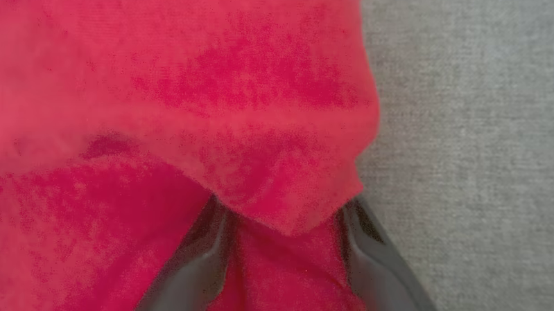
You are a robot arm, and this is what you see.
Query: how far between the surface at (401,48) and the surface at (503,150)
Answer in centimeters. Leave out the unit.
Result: 3.7
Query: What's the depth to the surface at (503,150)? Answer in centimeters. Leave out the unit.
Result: 7.9
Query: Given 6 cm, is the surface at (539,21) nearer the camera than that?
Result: No.
